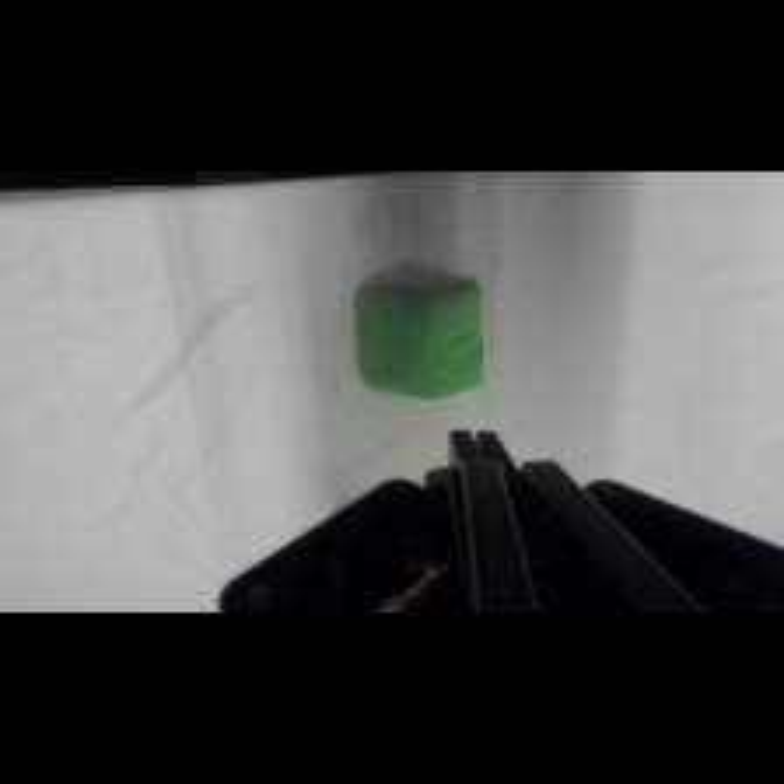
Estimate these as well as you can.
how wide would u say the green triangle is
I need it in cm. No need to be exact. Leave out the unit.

10

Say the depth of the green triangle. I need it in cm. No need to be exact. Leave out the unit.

31

